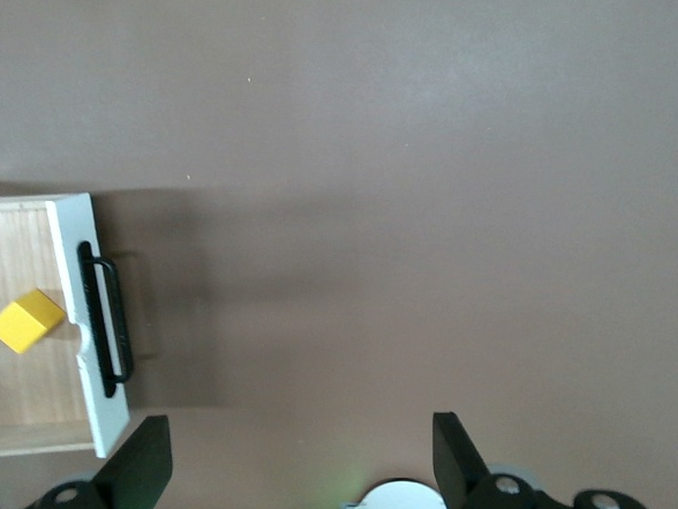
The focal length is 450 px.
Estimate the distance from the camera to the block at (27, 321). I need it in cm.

about 51.6 centimeters

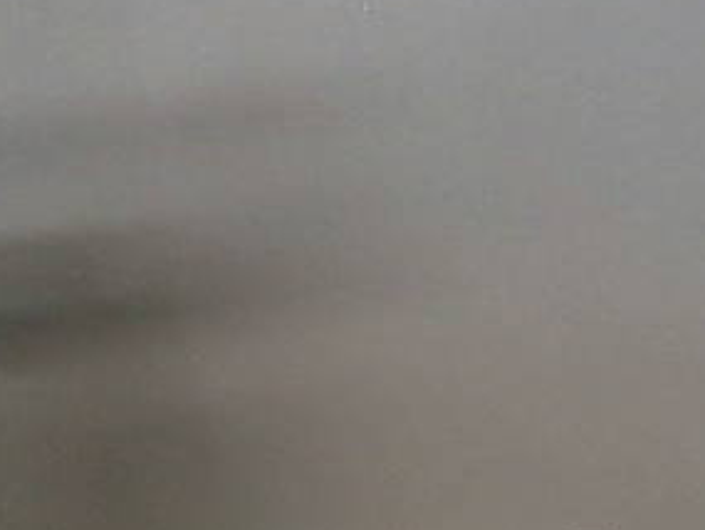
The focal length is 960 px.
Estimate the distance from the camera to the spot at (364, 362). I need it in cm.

about 63.6 centimeters

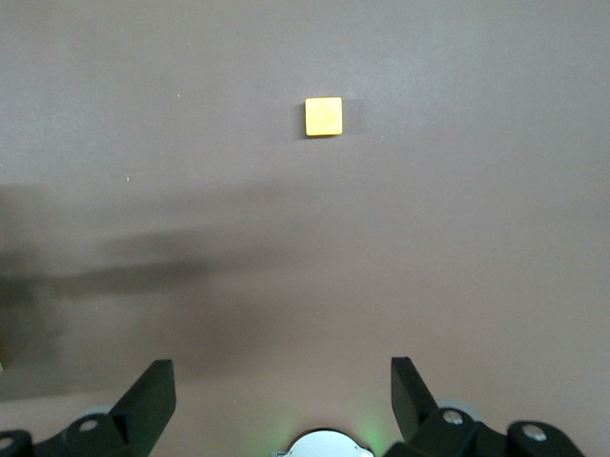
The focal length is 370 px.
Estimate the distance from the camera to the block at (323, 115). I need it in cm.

about 51.9 centimeters

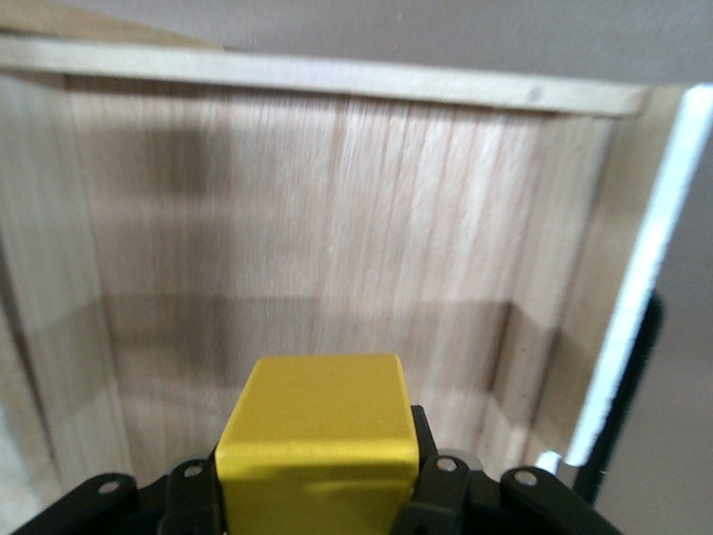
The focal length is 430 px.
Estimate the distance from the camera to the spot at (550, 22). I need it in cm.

about 25.4 centimeters

